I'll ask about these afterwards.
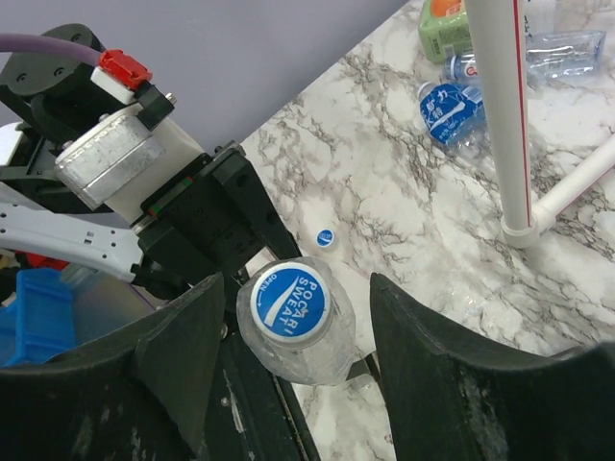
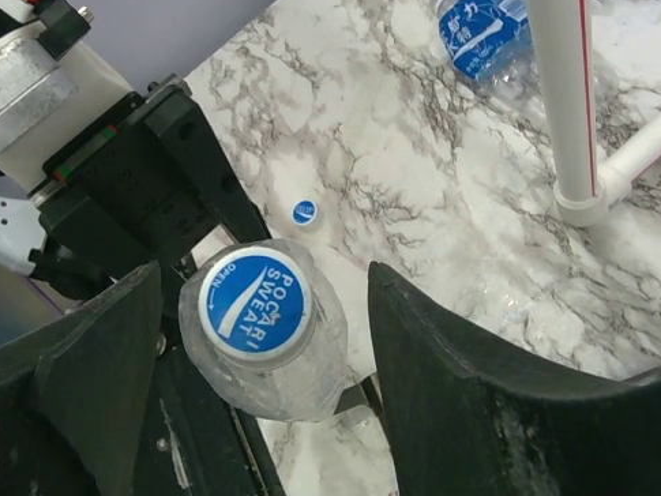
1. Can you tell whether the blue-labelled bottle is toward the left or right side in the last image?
Right.
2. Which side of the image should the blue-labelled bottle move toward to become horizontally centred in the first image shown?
Left.
